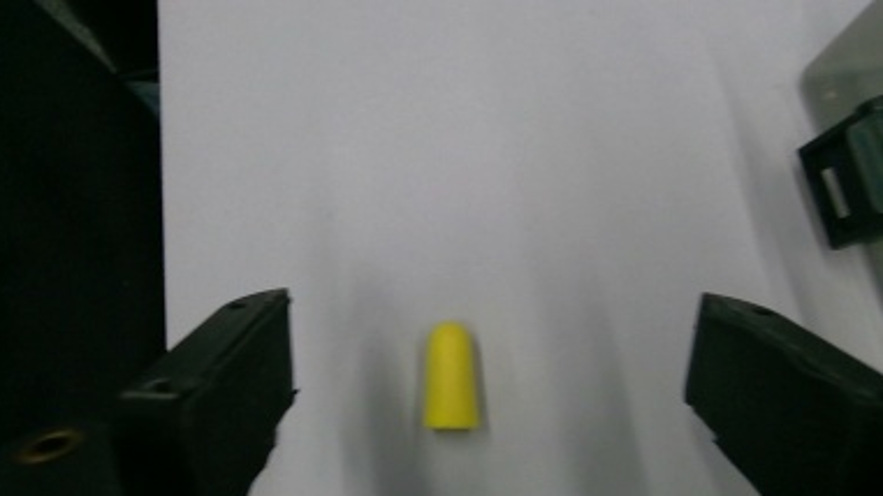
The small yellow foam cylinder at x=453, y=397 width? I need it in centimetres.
1.1 cm.
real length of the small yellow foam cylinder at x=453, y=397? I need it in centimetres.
2.3 cm.
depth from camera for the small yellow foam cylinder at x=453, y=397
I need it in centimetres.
11.1 cm.
